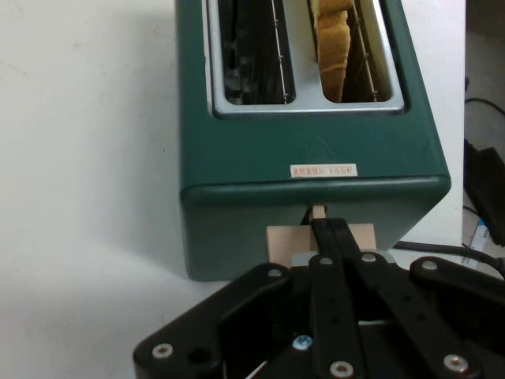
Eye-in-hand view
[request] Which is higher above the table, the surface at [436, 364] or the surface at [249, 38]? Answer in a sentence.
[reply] It's the surface at [436, 364].
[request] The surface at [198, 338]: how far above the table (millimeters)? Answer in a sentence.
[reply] It's 228 millimetres up.
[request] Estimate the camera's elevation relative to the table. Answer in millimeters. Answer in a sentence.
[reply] It's 346 millimetres up.
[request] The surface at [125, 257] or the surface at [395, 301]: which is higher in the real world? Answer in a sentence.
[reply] It's the surface at [395, 301].
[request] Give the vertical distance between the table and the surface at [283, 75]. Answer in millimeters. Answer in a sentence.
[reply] Its height is 142 millimetres.
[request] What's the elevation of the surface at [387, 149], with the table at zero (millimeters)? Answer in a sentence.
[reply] It's 159 millimetres up.
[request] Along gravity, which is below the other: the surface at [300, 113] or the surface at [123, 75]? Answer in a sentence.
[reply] The surface at [123, 75] is lower.
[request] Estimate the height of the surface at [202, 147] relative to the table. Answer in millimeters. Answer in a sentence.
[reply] It's 158 millimetres up.
